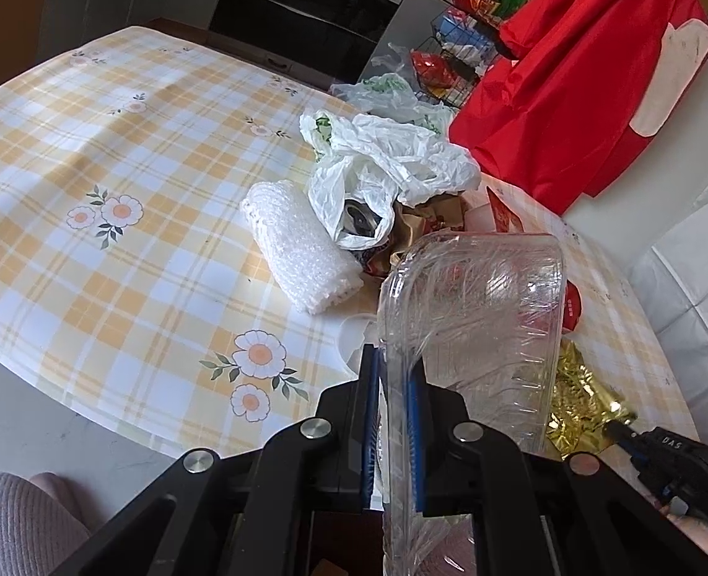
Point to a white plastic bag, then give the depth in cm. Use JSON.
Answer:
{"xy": [386, 162], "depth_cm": 28.2}

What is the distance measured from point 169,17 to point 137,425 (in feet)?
7.386

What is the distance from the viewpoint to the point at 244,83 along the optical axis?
0.517 metres

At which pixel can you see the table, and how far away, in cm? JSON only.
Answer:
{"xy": [83, 243], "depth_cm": 24.4}

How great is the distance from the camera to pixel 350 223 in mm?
322

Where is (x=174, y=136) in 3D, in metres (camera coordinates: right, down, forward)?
(-0.204, -0.163, 0.367)

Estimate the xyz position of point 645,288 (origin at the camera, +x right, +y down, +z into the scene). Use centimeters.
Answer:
(75.6, 1.6, 78.6)

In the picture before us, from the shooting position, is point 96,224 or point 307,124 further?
point 307,124

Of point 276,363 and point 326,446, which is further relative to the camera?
point 276,363

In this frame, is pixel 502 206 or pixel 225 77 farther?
pixel 225 77

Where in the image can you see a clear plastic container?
(473, 342)

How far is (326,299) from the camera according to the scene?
0.295 meters

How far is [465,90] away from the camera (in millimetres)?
1283

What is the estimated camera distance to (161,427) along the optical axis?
202mm

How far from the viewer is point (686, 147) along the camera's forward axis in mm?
556

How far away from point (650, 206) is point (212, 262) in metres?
0.914

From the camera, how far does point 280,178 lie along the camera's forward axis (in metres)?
0.399

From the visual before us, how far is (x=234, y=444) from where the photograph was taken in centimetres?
21.7

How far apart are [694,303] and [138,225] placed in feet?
3.586

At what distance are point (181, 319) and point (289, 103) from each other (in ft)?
1.342
